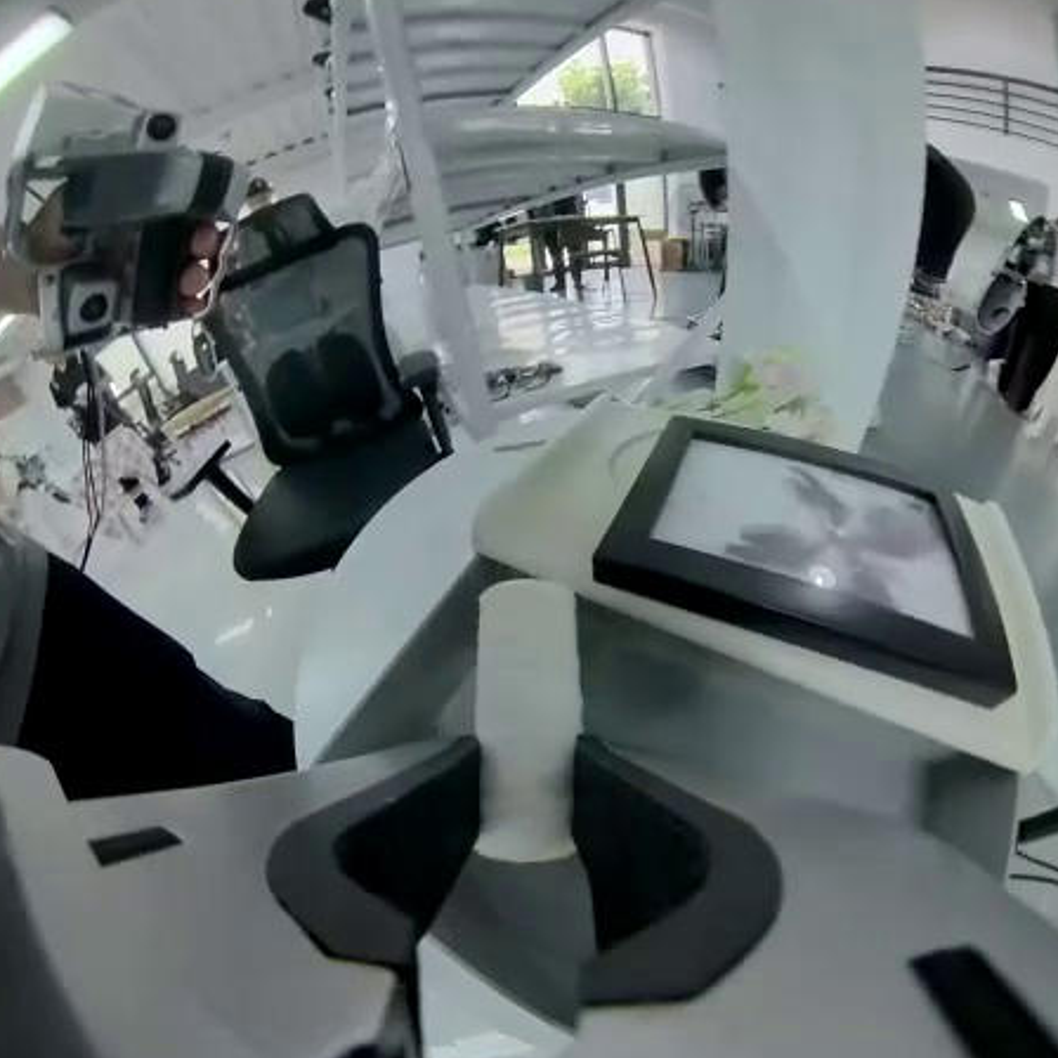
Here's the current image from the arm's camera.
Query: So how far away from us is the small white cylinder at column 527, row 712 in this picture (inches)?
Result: It's roughly 4.0 inches from the lens.
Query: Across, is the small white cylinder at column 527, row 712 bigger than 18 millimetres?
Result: yes
